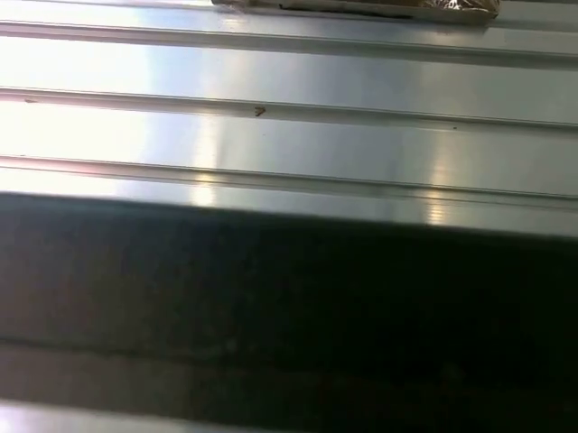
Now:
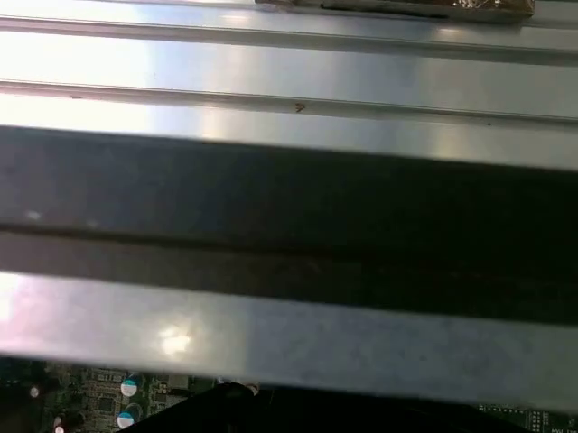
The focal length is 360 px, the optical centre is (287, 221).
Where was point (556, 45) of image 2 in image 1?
[524, 47]
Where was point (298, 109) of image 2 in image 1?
[258, 113]
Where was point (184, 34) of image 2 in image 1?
[138, 36]
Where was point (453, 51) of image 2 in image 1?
[419, 53]
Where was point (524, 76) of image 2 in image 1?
[492, 78]
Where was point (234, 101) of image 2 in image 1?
[189, 105]
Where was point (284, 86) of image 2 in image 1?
[242, 89]
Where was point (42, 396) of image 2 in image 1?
out of view
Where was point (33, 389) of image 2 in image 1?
out of view
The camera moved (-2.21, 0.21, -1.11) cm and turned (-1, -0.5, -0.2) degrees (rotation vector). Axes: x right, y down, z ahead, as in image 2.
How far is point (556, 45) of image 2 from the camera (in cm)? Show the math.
In image 1: (524, 47)
Lens distortion: small
Without the rotation = (524, 47) rotated by (1, 0.5, 0.2) degrees = (531, 39)
Shift in x = 531 - 556 = -25 px
Pixels from centre = 531 - 287 = 244 px
Depth = (focal length * move right - pixels from centre * move ahead) / shift = (360 * (-2.21) - 244 * (-1.11)) / (-25) = (-795.6 - (-270.84)) / (-25) = -524.76 / (-25) = 21.0 cm
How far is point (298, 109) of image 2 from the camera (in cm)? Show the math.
In image 1: (258, 113)
Lens distortion: small
Without the rotation = (258, 113) rotated by (1, 0.5, 0.2) degrees = (261, 106)
Shift in x = 261 - 298 = -37 px
Pixels from centre = 261 - 287 = -26 px
Depth = (focal length * move right - pixels from centre * move ahead) / shift = (360 * (-2.21) - (-26) * (-1.11)) / (-37) = (-795.6 - 28.86) / (-37) = -824.46 / (-37) = 22.3 cm
